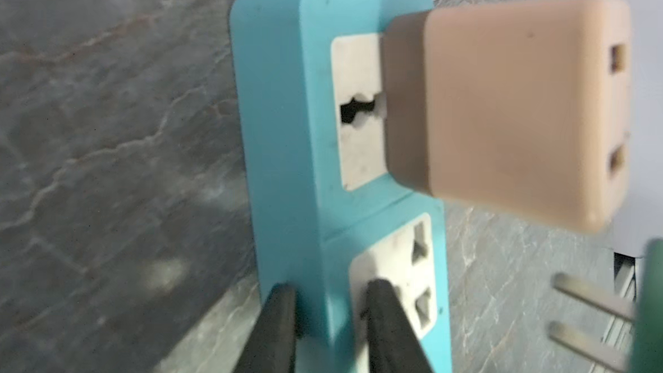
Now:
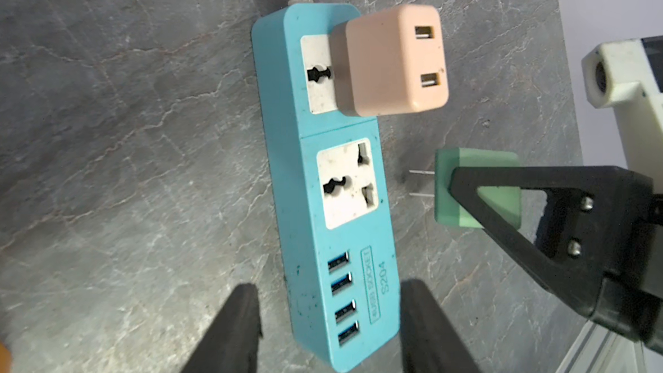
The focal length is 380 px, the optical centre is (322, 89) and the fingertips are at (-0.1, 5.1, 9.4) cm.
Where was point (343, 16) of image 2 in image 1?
[409, 0]
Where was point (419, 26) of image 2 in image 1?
[612, 46]
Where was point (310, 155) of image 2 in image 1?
[337, 275]
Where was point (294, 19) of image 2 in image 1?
[321, 2]
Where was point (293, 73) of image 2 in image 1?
[313, 113]
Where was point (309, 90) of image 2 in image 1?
[341, 145]
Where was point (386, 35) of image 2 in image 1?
[550, 61]
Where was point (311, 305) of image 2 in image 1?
out of view
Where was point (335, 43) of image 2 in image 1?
[394, 51]
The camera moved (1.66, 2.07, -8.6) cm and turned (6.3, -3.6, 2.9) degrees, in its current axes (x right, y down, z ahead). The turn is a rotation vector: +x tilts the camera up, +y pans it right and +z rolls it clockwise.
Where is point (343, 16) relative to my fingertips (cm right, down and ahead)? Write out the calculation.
Match in image 1: (409, 0)
Lens distortion: small
With the camera's turn undone = (409, 0) rotated by (-6.3, 3.6, -2.9) degrees = (429, 37)
Shift in x = 429 - 343 = 86 px
Pixels from centre = 429 - 322 = 107 px
Depth = (focal length * move right - pixels from centre * move ahead) / shift = (380 * 1.66 - 107 * (-8.6)) / 86 = (630.8 - (-920.2)) / 86 = 1551 / 86 = 18.0 cm
Right of the camera ~ 1.0 cm
Down from the camera ~ -3.2 cm
From the fingertips = (right, down, depth) - fingertips = (1.0, -3.2, 18.0) - (-0.1, 5.1, 9.4) = (1.1, -8.3, 8.6) cm
Between the fingers? no
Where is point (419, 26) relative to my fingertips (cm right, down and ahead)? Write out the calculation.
Match in image 1: (612, 46)
Lens distortion: small
With the camera's turn undone = (612, 46) rotated by (-6.3, 3.6, -2.9) degrees = (647, 71)
Shift in x = 647 - 419 = 228 px
Pixels from centre = 647 - 322 = 325 px
Depth = (focal length * move right - pixels from centre * move ahead) / shift = (380 * 1.66 - 325 * (-8.6)) / 228 = (630.8 - (-2795)) / 228 = 3425.8 / 228 = 15.0 cm
Right of the camera ~ 3.8 cm
Down from the camera ~ -2.3 cm
From the fingertips = (right, down, depth) - fingertips = (3.8, -2.3, 15.0) - (-0.1, 5.1, 9.4) = (3.9, -7.4, 5.6) cm
Between the fingers? no
